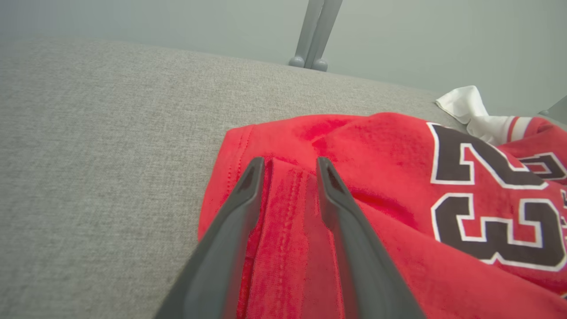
Which is the more faraway one, pixel (x=161, y=125) or pixel (x=362, y=244)?
That would be pixel (x=161, y=125).
Distance between pixel (x=363, y=18) and pixel (x=280, y=23) please
Measure in cm. Roughly is fine.
Around 19cm, point to point.
Find the distance between pixel (x=216, y=162) and the camera. Measure in cm. Roughly is fine.
Roughly 13cm.
What's the camera's distance to pixel (x=60, y=20)? Measure in cm. Roughly is fine.
41cm.
How far into the scene is pixel (x=241, y=13), counting from the camera? Measure in cm. Roughly is fine.
Maybe 45cm.
How far apart, point to point, are pixel (x=241, y=13) and pixel (x=216, y=162)? Measure in cm. Roughly is fine.
Somewhere around 44cm.
Give me the depth of pixel (x=363, y=18). Measure in cm. Roughly is fine.
The depth is 49cm.
